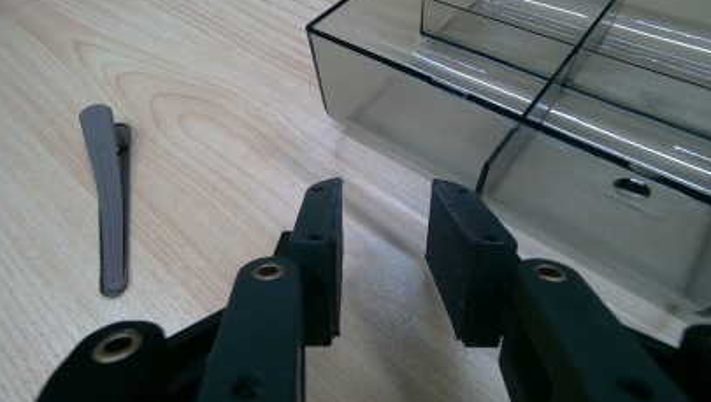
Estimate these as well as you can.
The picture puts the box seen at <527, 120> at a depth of 3in.
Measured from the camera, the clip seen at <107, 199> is 5in away.
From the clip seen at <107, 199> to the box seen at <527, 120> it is 6in.
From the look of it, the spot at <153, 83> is 7in from the camera.
